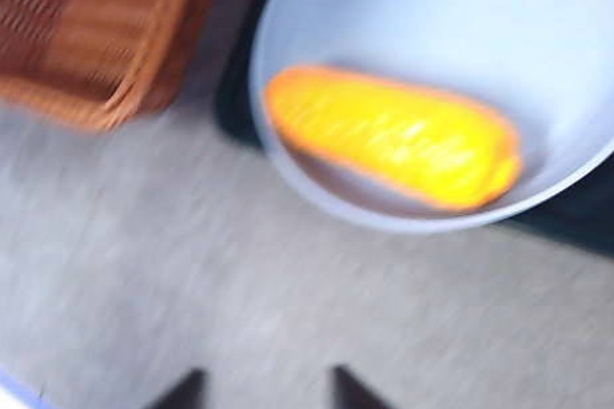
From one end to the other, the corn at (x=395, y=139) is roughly 13.0 cm.
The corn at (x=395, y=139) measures 4.6 cm across.
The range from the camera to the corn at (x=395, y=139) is 26.8 cm.
